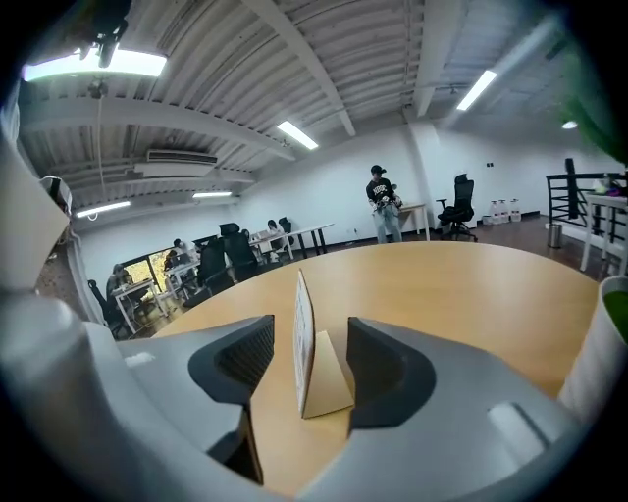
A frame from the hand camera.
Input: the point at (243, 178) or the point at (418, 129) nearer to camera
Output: point at (418, 129)
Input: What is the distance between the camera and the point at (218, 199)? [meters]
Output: 4.60
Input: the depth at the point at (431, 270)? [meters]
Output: 0.32
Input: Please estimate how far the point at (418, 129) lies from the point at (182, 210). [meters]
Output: 7.12
